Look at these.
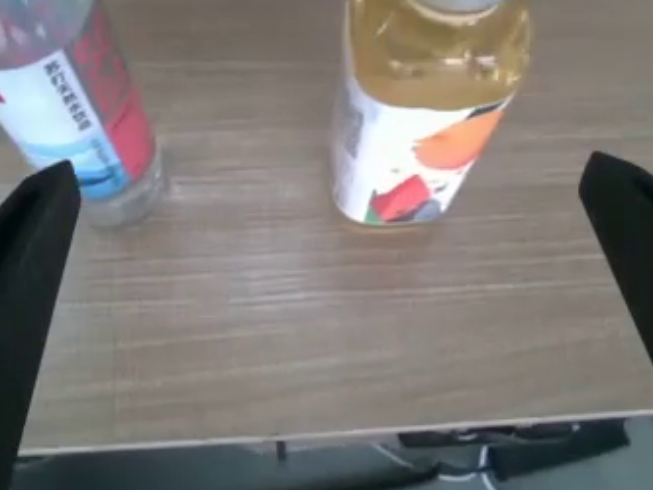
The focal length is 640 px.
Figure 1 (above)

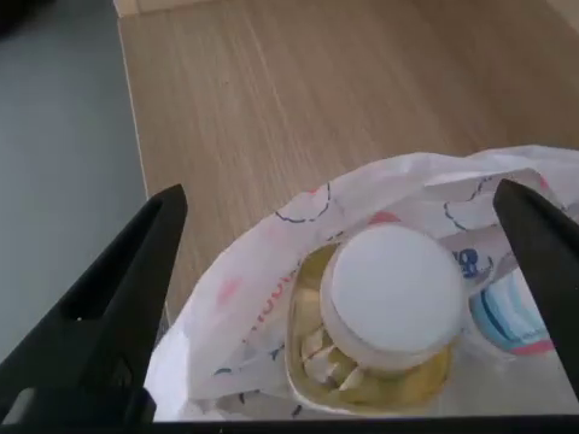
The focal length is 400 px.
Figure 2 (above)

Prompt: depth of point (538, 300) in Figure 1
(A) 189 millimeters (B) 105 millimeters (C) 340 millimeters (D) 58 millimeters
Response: (C)

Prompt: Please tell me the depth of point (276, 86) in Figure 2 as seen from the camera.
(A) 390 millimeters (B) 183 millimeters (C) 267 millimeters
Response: (A)

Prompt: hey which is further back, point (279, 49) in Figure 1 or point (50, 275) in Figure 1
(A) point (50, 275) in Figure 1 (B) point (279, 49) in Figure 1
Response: (B)

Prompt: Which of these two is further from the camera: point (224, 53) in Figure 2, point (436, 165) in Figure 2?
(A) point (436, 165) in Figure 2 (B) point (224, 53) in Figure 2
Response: (B)

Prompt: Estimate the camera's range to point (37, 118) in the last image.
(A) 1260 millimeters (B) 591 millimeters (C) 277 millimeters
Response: (A)

